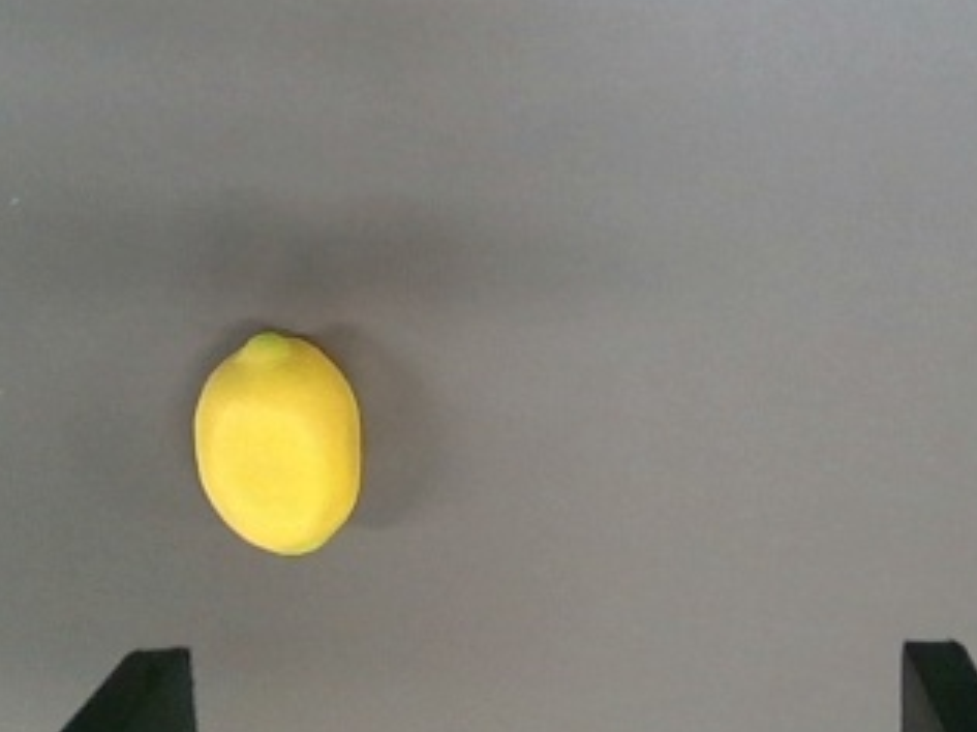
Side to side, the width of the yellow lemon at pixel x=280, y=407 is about 6.0 cm.
